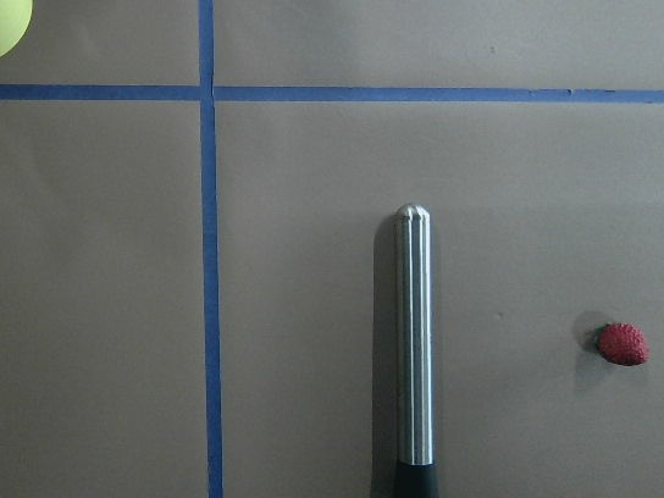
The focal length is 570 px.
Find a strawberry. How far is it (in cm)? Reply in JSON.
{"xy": [621, 344], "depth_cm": 39.2}
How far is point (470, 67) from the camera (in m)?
0.405
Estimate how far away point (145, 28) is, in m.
0.374
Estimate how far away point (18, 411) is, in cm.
36.1
